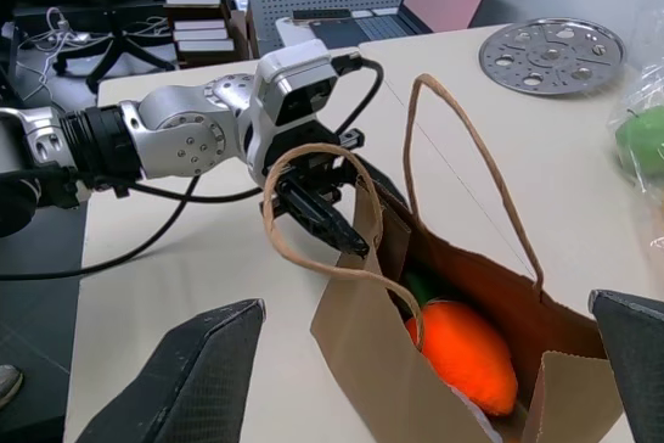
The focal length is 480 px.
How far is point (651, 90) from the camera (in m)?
0.530
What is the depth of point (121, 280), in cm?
41.6
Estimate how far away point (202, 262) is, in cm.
43.1
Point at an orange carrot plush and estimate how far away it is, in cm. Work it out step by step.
Location: (466, 351)
Opposite edges: (423, 309), (514, 400)
Size in the image = √((514 − 423)² + (400 − 309)²) = 129 px
Actual size ≈ 8.3 cm
Depth = focal length × actual size ÷ size in the image = 480 × 8.3 ÷ 129 = 30.9 cm
